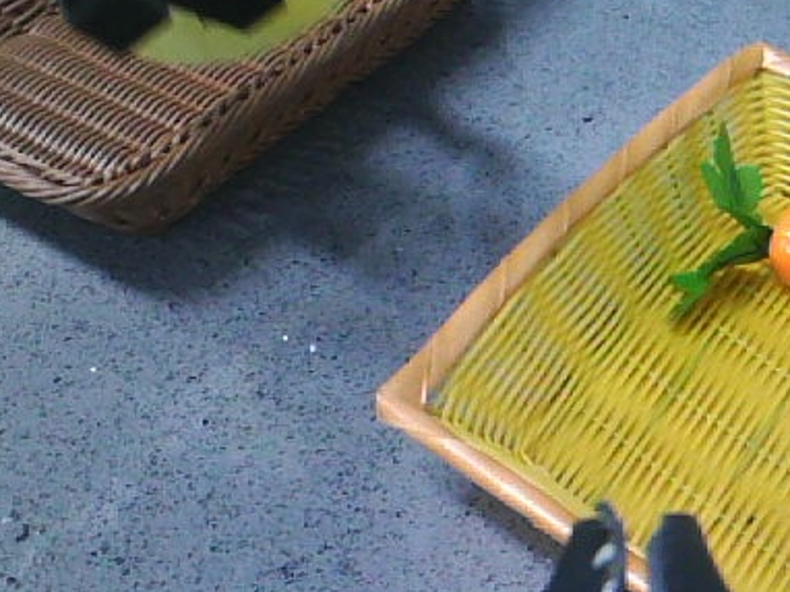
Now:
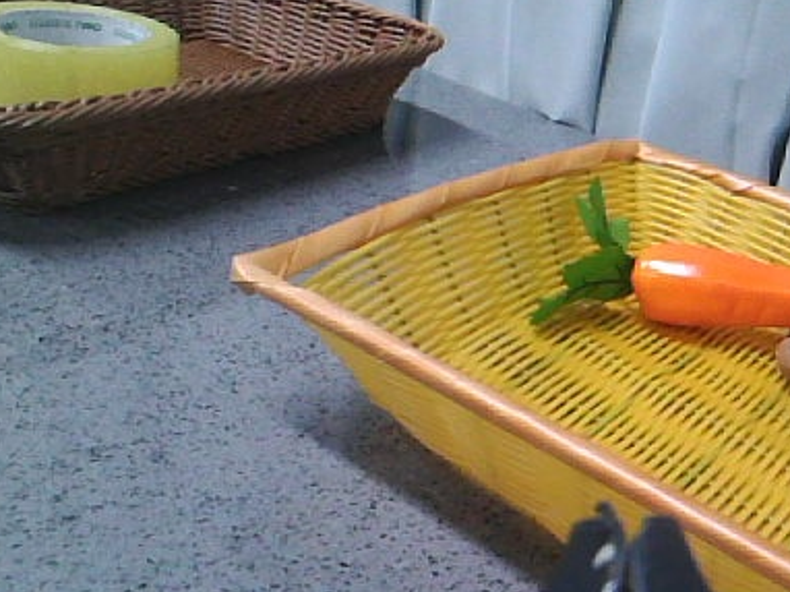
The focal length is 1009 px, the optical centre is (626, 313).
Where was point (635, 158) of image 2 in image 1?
[761, 69]
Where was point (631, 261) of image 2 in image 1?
[768, 233]
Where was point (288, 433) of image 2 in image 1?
[455, 512]
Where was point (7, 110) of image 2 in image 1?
[107, 180]
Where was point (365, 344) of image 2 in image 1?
[523, 512]
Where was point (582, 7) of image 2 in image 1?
out of view
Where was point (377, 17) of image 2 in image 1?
out of view
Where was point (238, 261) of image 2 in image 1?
[381, 399]
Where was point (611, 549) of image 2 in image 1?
on the gripper
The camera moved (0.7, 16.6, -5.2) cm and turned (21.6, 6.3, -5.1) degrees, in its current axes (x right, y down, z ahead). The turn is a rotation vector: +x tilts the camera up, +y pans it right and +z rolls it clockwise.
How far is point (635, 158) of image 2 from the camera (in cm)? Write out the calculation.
In image 1: (761, 69)
Lens distortion: small
With the camera's turn undone = (761, 69) rotated by (-21.6, -6.3, 5.1) degrees = (651, 463)
Disparity in y = 463 − 158 = 305 px
Pixels from centre = 463 − 313 = 150 px
Depth = (focal length × move down − pixels from centre × move ahead) / disparity = (1009 × 16.6 − 150 × (-5.2)) / 305 = (16749.4 − (-780)) / 305 = 17529.4 / 305 = 57.5 cm
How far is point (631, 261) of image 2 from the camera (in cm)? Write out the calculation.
In image 1: (768, 233)
Lens distortion: small
With the camera's turn undone = (768, 233) rotated by (-21.6, -6.3, 5.1) degrees = (648, 630)
Disparity in y = 630 − 261 = 369 px
Pixels from centre = 630 − 313 = 317 px
Depth = (focal length × move down − pixels from centre × move ahead) / disparity = (1009 × 16.6 − 317 × (-5.2)) / 369 = (16749.4 − (-1648.4)) / 369 = 18397.8 / 369 = 49.9 cm
